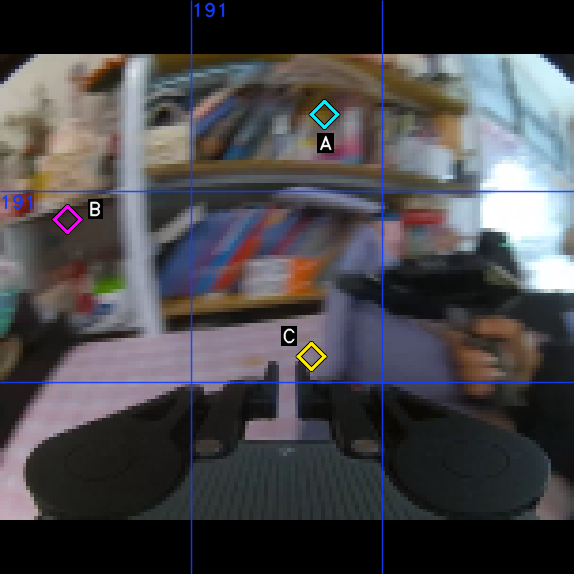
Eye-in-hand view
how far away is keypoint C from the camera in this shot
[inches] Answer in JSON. {"estimate_in": 15}
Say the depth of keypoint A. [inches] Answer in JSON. {"estimate_in": 22}
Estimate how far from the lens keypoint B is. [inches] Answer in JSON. {"estimate_in": 23}
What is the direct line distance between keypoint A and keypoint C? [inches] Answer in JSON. {"estimate_in": 23}
